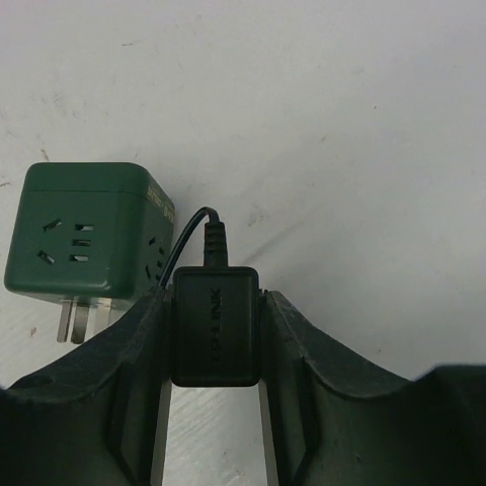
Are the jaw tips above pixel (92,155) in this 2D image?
No.
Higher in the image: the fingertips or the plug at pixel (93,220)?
The plug at pixel (93,220).
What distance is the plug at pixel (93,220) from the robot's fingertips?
~6.3 centimetres.
